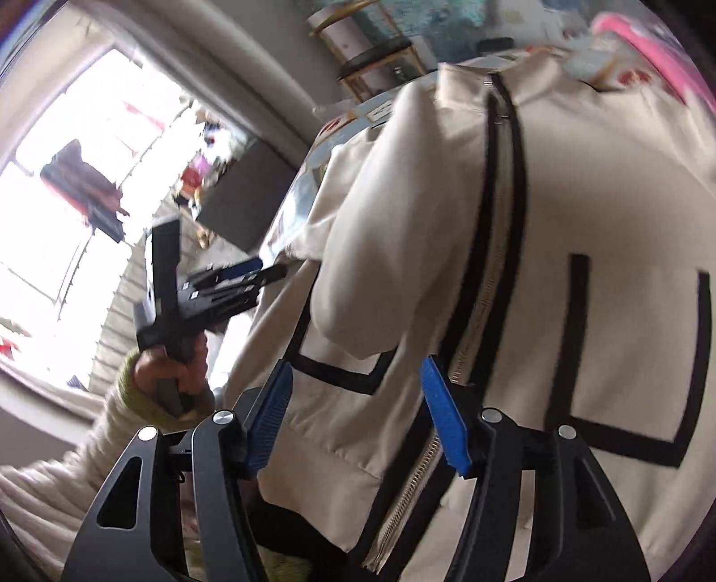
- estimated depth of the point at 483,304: 6.9 inches.
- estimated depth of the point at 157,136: 65.0 inches.
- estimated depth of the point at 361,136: 14.3 inches.
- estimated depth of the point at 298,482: 7.5 inches.
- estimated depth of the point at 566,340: 5.2 inches.
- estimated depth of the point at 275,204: 59.4 inches.
